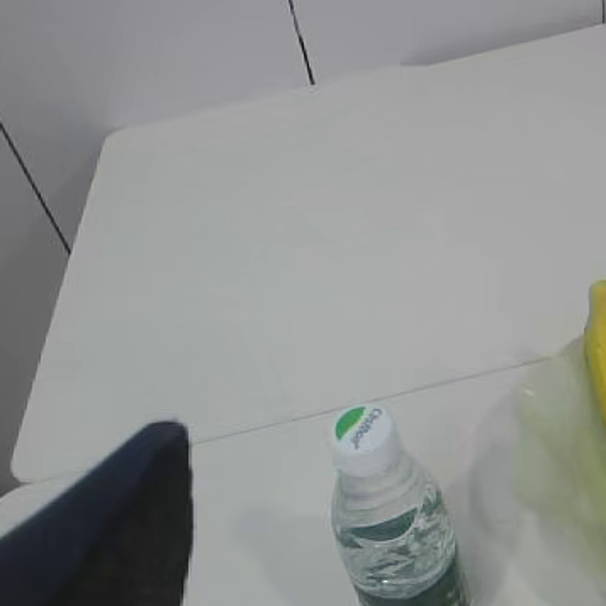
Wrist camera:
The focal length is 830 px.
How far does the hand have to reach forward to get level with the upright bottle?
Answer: Roughly 22.8 centimeters.
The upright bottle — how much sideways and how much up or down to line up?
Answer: 0.6 centimeters to the left and 19.8 centimeters down should do it.
